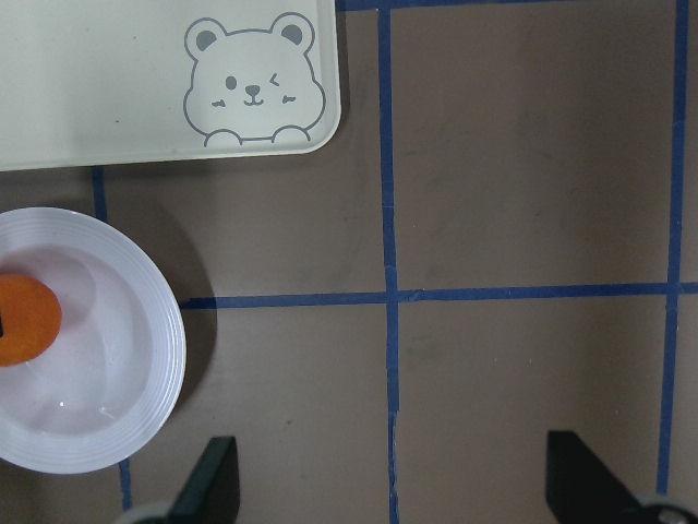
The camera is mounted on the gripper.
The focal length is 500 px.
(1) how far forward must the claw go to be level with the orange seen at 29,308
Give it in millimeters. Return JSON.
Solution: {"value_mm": 219}
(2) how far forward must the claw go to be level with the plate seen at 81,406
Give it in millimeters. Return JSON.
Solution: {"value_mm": 269}
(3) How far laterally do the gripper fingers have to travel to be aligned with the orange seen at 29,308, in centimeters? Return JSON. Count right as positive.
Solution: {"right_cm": -25.4}
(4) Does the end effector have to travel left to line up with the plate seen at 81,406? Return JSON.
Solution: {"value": true}
